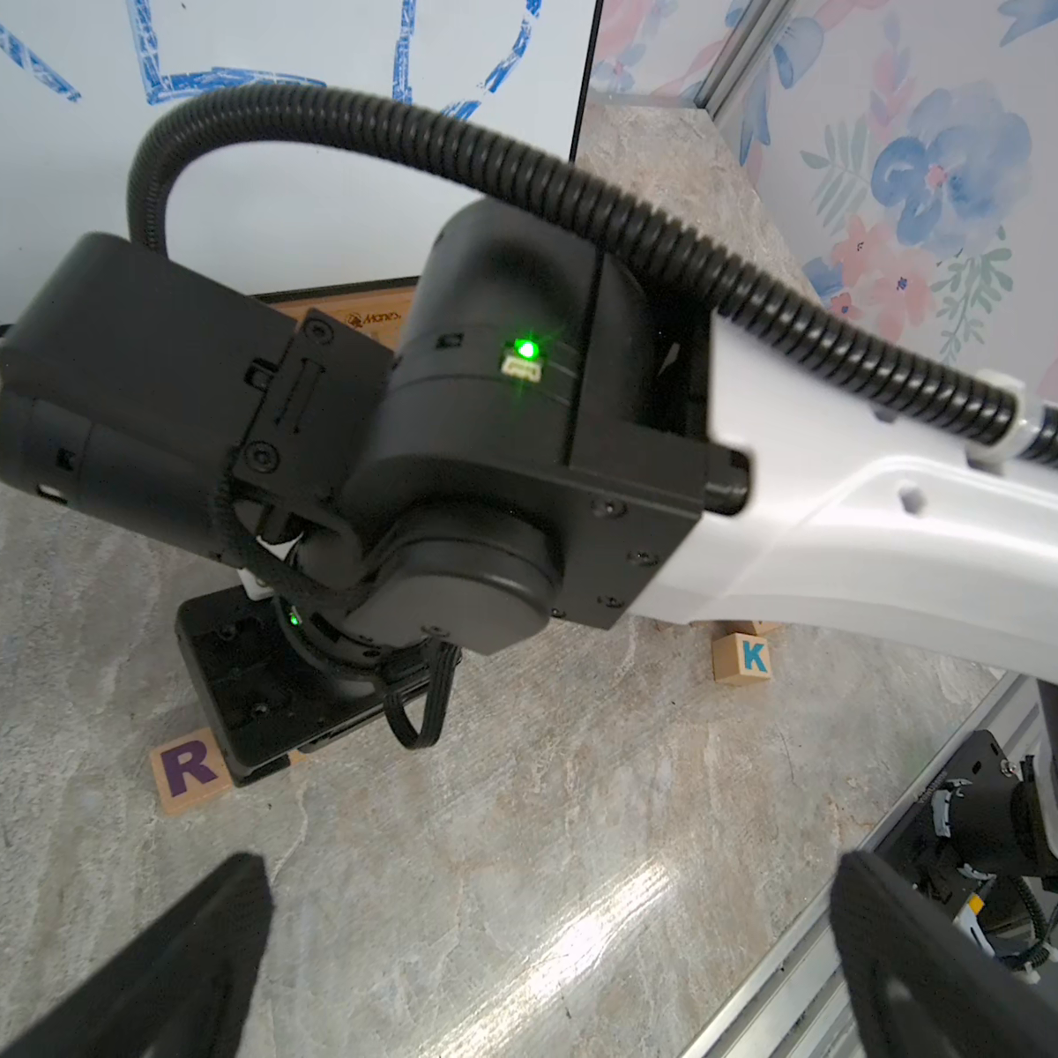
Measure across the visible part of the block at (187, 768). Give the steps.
Real span ≈ 3.0 cm
Edges: (175, 739), (201, 803)
Span in pixels = √((201 − 175)² + (803 − 739)²) = 69 px
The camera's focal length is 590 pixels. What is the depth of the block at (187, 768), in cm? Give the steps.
Distance = focal length × real span ÷ span in pixels = 590 × 3.0 ÷ 69 = 25.7 cm
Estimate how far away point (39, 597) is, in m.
0.298
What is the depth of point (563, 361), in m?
0.109
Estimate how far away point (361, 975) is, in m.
0.298
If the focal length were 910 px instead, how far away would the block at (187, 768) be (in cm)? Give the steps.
Distance = focal length × real span ÷ span in pixels = 910 × 3.0 ÷ 69 = 39.6 cm
